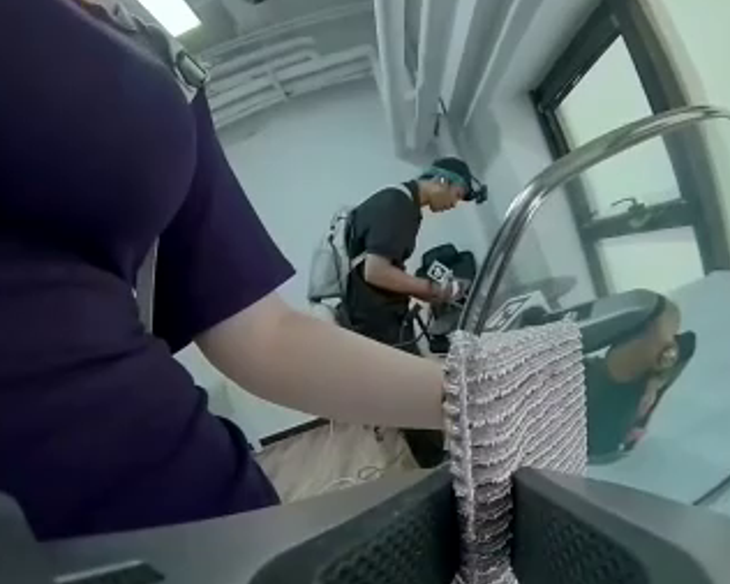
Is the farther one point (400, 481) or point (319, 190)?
point (319, 190)

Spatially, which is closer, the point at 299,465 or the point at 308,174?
the point at 299,465

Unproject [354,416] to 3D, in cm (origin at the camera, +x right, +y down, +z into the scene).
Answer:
(-1.2, 11.0, 30.8)

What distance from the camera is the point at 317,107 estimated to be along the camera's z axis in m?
2.969

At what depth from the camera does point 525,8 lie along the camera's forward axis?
1.068m

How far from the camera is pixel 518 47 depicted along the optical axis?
1.258m

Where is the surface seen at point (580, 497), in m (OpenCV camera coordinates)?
(0.050, 0.052, 0.067)

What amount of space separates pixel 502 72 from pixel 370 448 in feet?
7.864

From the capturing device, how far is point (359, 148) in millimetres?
2937

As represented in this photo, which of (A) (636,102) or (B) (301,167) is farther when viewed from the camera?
(B) (301,167)

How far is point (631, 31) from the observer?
819 mm

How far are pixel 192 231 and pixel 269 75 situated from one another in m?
2.996

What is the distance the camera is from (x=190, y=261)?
28.9 cm

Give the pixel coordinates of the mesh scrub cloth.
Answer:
(511, 416)

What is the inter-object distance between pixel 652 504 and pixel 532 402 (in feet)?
0.151

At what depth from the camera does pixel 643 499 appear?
58 millimetres

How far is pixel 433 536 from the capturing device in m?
0.084

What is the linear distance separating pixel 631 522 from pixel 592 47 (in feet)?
5.802
